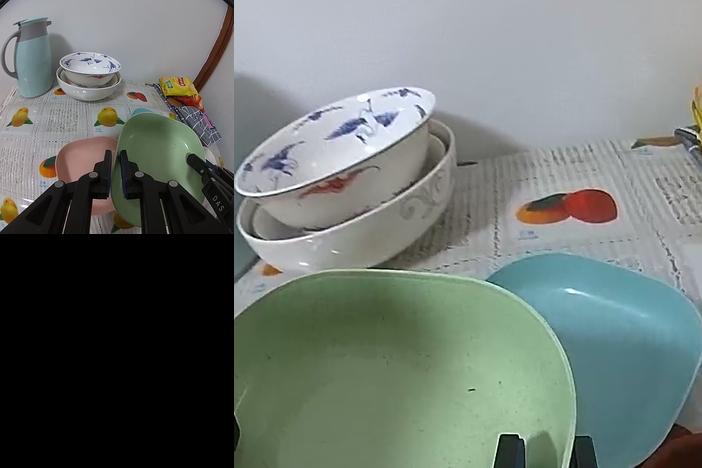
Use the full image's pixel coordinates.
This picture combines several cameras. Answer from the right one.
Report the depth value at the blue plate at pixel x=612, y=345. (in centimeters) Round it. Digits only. 26
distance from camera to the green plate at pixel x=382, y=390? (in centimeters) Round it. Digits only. 16
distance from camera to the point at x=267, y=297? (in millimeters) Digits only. 173
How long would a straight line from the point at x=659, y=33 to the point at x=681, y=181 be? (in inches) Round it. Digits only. 7
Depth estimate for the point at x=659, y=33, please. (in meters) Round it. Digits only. 0.43
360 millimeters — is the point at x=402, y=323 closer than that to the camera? yes
